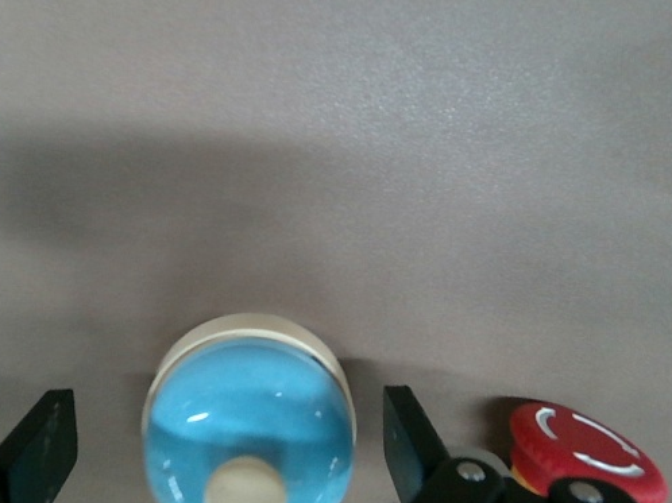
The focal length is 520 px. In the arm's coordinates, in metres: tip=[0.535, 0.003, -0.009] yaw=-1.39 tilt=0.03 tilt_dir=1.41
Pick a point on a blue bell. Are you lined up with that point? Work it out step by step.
Blue bell: pixel (247, 437)
Where the gripper would land: (229, 397)
Gap right in the picture ≈ 0.008 m
Gap up in the picture ≈ 0.008 m (measured in the arm's xy plane; from this camera angle, the point appears below the landing spot)
Picture right, in the arm's axes = (cos(yaw), sin(yaw)) = (cos(-1.39), sin(-1.39)) = (0.180, -0.984)
Picture up, in the arm's axes = (-sin(yaw), cos(yaw)) = (0.984, 0.180)
Move = gap right × picture right + gap up × picture up = 0.008 × (0.180, -0.984) + 0.008 × (0.984, 0.180) = (0.009, -0.006) m
Target = tip + move = (0.535, 0.003) + (0.009, -0.006) = (0.544, -0.003) m
Distance to move = √(0.009² + (-0.006)²) = 0.011 m
Lined up (within 0.02 m)? 0.011 < 0.02, so yes
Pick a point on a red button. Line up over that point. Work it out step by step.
Red button: pixel (578, 459)
Where the gripper would land: (229, 397)
Gap right in the picture ≈ 0.093 m
Gap up in the picture ≈ -0.004 m
Picture right, in the arm's axes = (cos(yaw), sin(yaw)) = (cos(-1.39), sin(-1.39)) = (0.180, -0.984)
Picture up, in the arm's axes = (-sin(yaw), cos(yaw)) = (0.984, 0.180)
Move = gap right × picture right + gap up × picture up = 0.093 × (0.180, -0.984) + (-0.004) × (0.984, 0.180) = (0.013, -0.092) m
Target = tip + move = (0.535, 0.003) + (0.013, -0.092) = (0.548, -0.089) m
Distance to move = √(0.013² + (-0.092)²) = 0.093 m
Lined up before moving (within 0.02 m)? 0.093 ≥ 0.02, so no
